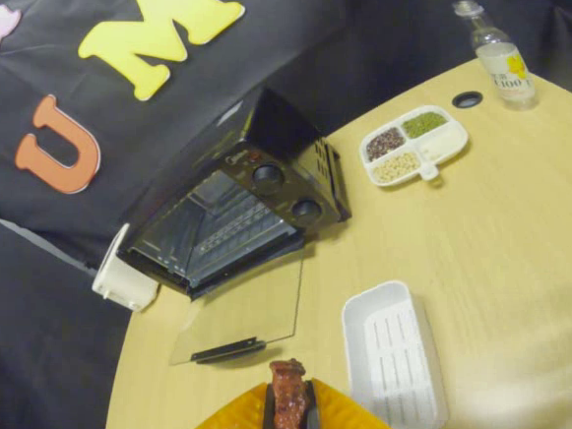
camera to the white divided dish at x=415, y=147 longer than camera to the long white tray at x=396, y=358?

yes

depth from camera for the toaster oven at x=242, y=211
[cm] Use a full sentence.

The estimated depth of the toaster oven at x=242, y=211 from the camera is 59.1 centimetres.

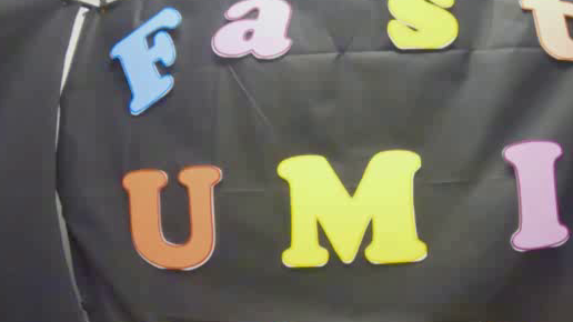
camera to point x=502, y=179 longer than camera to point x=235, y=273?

no

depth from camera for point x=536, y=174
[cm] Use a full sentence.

The estimated depth of point x=536, y=174 from the camera is 69.7 centimetres.

